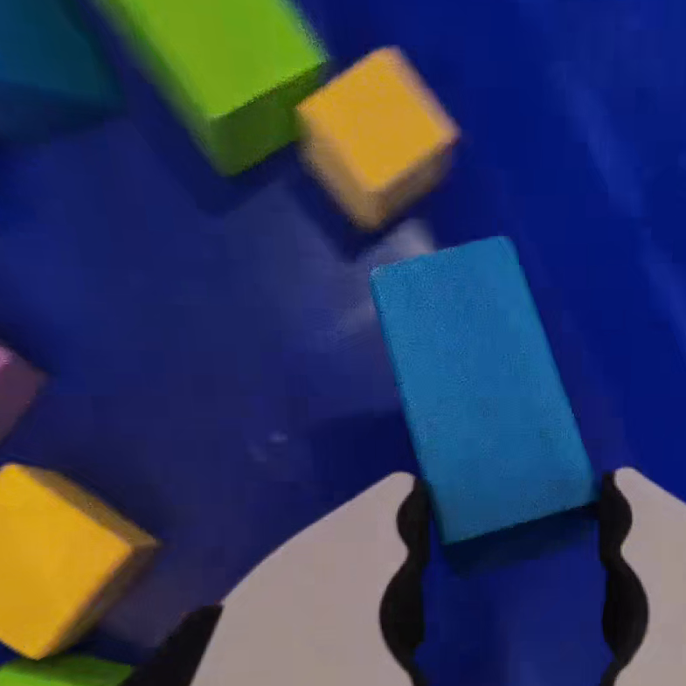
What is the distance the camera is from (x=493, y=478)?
12.3 cm

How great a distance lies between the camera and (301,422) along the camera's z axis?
20.0 cm

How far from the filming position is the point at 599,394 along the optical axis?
20.4 centimetres

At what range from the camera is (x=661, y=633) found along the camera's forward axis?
0.246 ft

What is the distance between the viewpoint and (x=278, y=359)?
204 mm

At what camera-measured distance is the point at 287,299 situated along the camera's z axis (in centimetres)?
20.8

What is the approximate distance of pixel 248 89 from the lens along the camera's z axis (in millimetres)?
186
